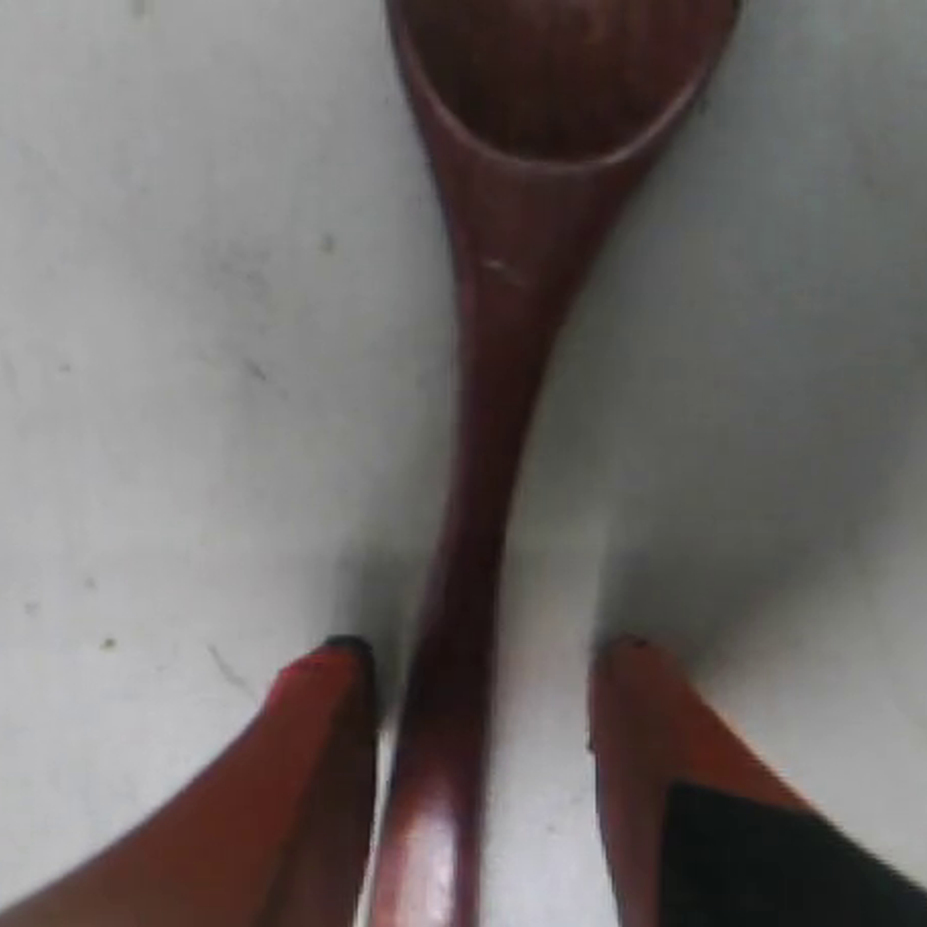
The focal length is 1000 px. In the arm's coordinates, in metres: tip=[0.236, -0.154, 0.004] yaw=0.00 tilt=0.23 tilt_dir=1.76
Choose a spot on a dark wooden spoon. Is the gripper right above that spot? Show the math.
Dark wooden spoon: pixel (547, 102)
Going straight down, the gripper lands at: (497, 702)
Gap right in the picture ≈ 0.005 m
Gap up in the picture ≈ 0.068 m
Picture right, in the arm's axes = (cos(yaw), sin(yaw)) = (cos(0.00), sin(0.00)) = (1.000, 0.000)
Picture up, in the arm's axes = (-sin(yaw), cos(yaw)) = (0.000, 1.000)
Move = gap right * picture right + gap up * picture up = 0.005 * (1.000, 0.000) + 0.068 * (0.000, 1.000) = (0.005, 0.068) m
Target = tip + move = (0.236, -0.154) + (0.005, 0.068) = (0.241, -0.086) m
Distance to move = sqrt(0.005^2 + 0.068^2) = 0.068 m
Lined up (within 0.02 m)? 0.068 >= 0.02, so no
